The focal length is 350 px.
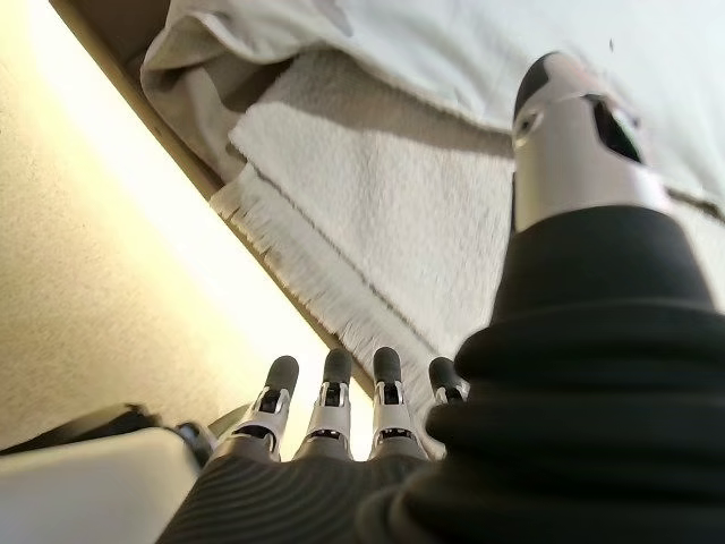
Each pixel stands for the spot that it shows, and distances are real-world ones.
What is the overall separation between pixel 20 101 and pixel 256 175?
0.424 m

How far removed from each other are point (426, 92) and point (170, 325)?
0.440 m

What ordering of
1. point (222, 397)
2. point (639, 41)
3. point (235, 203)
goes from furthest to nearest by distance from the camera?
point (222, 397), point (235, 203), point (639, 41)

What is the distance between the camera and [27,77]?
47.8cm

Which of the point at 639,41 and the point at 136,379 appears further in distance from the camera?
the point at 136,379

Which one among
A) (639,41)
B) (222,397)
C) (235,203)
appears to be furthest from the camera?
(222,397)

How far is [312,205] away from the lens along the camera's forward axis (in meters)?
0.328

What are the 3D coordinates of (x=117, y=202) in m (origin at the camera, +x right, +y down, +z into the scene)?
(-0.355, -0.112, 0.501)

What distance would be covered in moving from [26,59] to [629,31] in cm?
71.6

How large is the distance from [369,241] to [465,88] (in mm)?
143

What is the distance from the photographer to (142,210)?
511 millimetres

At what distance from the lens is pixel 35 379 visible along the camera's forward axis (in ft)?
1.346

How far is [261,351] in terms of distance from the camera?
533mm

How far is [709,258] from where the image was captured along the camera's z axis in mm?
287

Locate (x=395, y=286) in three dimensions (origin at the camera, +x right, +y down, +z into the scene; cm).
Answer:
(3.0, 0.6, 32.6)

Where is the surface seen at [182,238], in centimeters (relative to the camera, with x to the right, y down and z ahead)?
(-27.2, -6.2, 52.3)

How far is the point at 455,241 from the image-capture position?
31.5 centimetres

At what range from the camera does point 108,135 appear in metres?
0.502

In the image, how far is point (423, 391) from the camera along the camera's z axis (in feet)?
1.118

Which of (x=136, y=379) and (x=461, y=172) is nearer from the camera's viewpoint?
(x=461, y=172)

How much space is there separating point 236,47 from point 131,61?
175 mm

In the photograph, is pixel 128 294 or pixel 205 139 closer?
pixel 205 139

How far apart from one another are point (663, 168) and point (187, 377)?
56.8 centimetres
